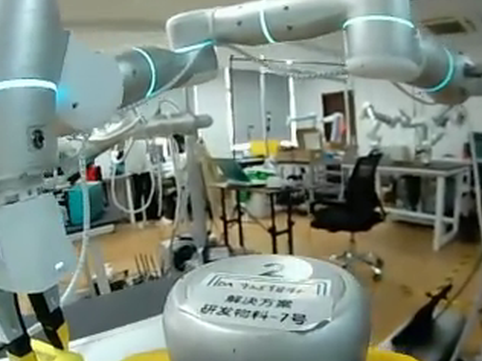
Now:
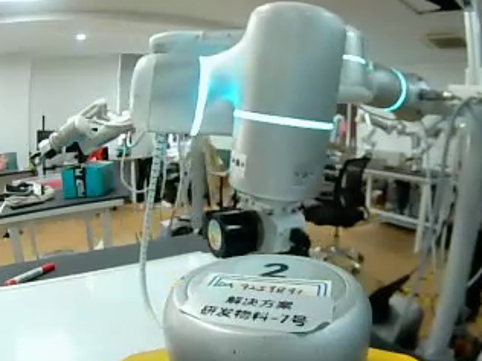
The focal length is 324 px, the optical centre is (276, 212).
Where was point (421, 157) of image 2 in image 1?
[431, 149]
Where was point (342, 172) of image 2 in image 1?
[355, 172]
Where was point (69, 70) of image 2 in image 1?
hidden
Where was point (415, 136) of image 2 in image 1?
[422, 127]
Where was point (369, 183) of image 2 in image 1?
[377, 181]
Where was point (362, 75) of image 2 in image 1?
[409, 44]
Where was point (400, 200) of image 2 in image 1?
[410, 195]
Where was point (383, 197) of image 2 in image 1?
[392, 194]
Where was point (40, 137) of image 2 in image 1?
hidden
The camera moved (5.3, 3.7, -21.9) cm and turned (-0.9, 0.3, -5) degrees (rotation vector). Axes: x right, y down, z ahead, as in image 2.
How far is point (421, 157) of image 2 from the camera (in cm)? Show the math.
Same point in image 1: (431, 149)
Lens distortion: too large to triangulate
Depth by eye ≈ 325.1 cm
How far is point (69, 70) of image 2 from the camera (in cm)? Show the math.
Same point in image 1: hidden, so can't triangulate
Depth by eye ≈ 393.3 cm
